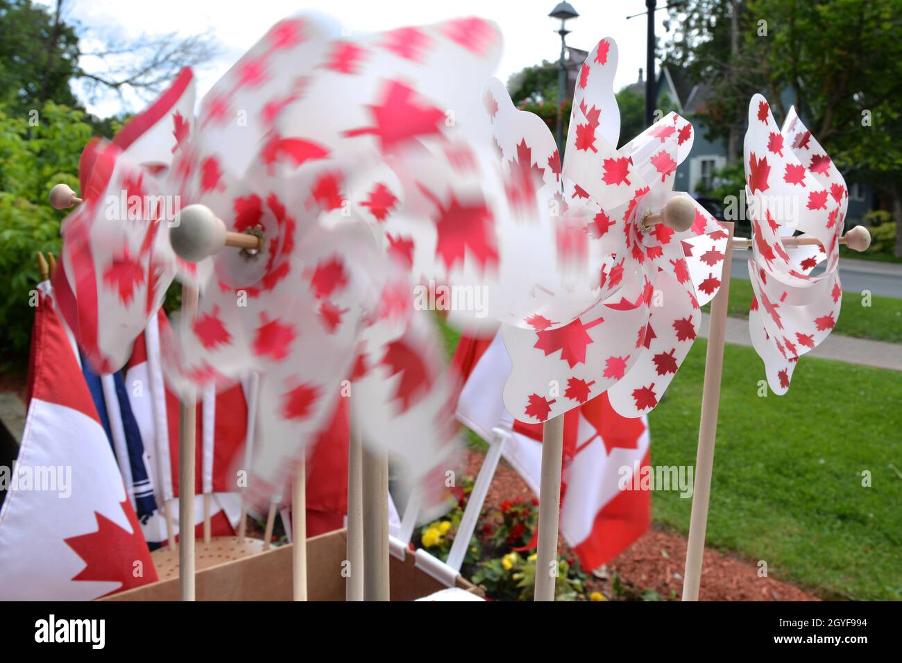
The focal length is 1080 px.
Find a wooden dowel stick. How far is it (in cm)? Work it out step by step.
Pixel: (707, 426)
Endpoints: (688, 600), (729, 221)
Apparent span = √((729 - 688)² + (600 - 221)²) = 381 px
Physical span ≈ 22.8 cm
Distance = focal length × physical span / apparent span = 1080 × 22.8 / 381 = 64.6 cm
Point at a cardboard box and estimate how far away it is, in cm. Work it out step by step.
Pixel: (279, 578)
Endpoints: (103, 600), (471, 584)
Apparent span = √((471 - 103)² + (600 - 584)²) = 368 px
Physical span ≈ 27.8 cm
Distance = focal length × physical span / apparent span = 1080 × 27.8 / 368 = 81.6 cm
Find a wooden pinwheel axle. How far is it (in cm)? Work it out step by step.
Pixel: (848, 240)
Endpoints: (733, 243), (869, 238)
Apparent span = √((869 - 733)² + (243 - 238)²) = 136 px
Physical span ≈ 8.4 cm
Distance = focal length × physical span / apparent span = 1080 × 8.4 / 136 = 66.7 cm
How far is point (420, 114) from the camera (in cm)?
48.7
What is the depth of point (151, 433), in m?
1.014
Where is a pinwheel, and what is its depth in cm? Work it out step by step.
Pixel: (592, 264)
Endpoints: (547, 598), (606, 39)
Apparent span = √((606 - 547)² + (598 - 39)²) = 562 px
Physical span ≈ 29.8 cm
Distance = focal length × physical span / apparent span = 1080 × 29.8 / 562 = 57.3 cm
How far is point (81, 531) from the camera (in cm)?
78.7
